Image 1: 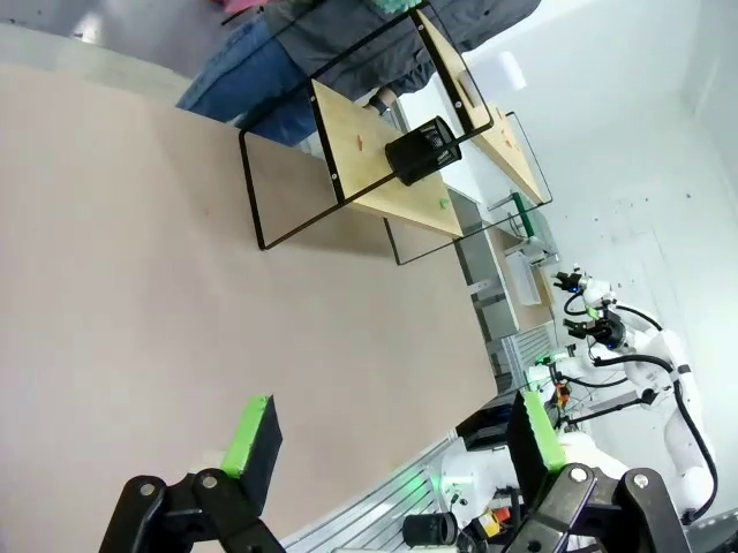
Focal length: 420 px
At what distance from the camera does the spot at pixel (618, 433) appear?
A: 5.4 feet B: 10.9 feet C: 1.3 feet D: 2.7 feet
B: 10.9 feet
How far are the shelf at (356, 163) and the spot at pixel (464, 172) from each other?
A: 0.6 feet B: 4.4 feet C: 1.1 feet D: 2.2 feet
B: 4.4 feet
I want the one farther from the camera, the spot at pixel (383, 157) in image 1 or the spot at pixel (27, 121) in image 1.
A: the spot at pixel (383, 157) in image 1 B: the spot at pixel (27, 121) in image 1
A: the spot at pixel (383, 157) in image 1
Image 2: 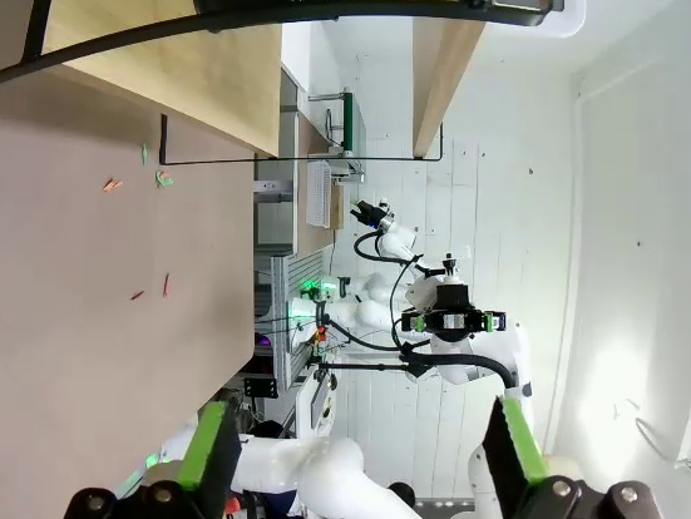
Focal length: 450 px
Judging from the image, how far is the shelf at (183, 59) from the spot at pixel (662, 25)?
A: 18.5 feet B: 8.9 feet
B: 8.9 feet
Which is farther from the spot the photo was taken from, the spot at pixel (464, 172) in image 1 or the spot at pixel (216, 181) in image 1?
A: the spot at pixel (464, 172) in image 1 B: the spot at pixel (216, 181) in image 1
A: the spot at pixel (464, 172) in image 1
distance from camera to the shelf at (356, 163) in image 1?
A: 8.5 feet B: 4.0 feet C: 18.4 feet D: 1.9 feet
D: 1.9 feet
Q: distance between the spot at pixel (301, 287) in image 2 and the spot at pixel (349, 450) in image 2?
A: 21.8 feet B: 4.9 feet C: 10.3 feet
B: 4.9 feet
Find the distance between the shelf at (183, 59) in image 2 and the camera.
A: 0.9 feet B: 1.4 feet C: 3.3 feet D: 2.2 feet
A: 0.9 feet
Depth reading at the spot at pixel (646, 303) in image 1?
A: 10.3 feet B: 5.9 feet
A: 10.3 feet
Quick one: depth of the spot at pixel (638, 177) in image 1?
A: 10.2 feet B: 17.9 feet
A: 10.2 feet
